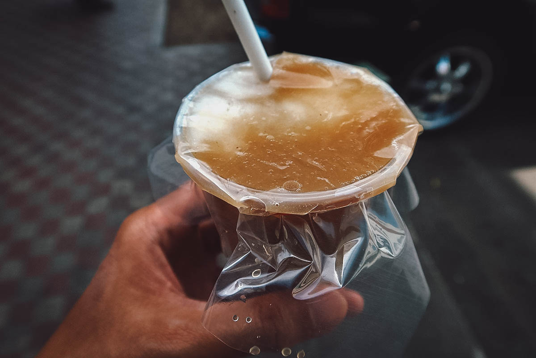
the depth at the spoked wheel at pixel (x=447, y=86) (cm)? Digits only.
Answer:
205.0
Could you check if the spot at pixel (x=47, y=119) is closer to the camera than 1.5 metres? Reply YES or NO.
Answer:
NO
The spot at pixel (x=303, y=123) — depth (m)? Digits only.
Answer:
0.876
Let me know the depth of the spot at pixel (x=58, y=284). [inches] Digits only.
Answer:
65.5
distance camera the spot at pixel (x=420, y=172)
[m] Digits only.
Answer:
1.966
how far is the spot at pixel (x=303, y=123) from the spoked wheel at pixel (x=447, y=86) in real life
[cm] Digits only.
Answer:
141.1
